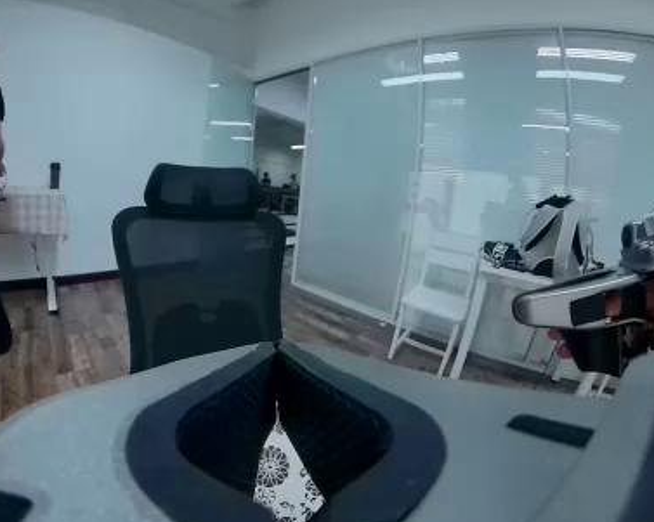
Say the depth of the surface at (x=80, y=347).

about 111.2 centimeters

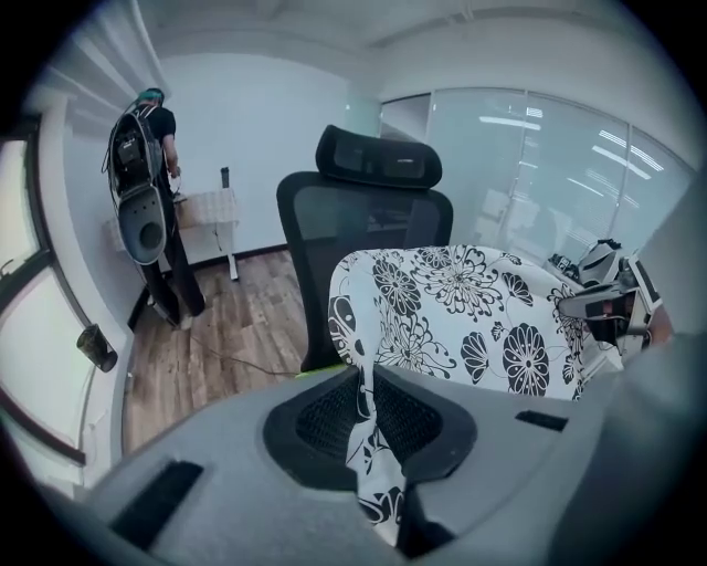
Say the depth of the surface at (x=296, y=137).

about 146.8 centimeters

